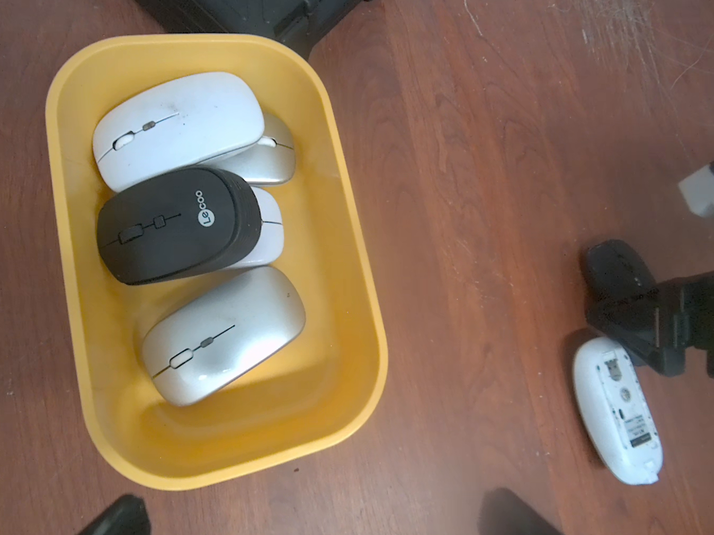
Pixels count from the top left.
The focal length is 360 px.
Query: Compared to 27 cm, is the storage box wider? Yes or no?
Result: No.
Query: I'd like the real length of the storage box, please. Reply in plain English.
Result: 24.8 cm or so.
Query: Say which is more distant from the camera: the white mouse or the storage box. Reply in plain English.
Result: The white mouse is the more distant one.
